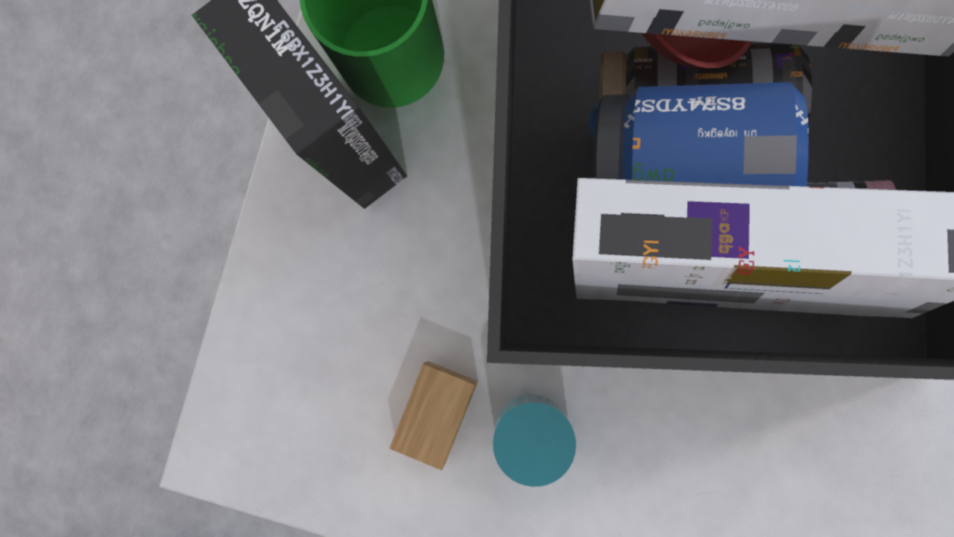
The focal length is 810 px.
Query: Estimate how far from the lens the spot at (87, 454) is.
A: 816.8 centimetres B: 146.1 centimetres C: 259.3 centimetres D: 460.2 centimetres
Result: B
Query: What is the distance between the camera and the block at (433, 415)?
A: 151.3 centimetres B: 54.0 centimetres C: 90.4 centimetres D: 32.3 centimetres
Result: B
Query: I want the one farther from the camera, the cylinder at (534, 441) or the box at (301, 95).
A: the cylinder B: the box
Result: A
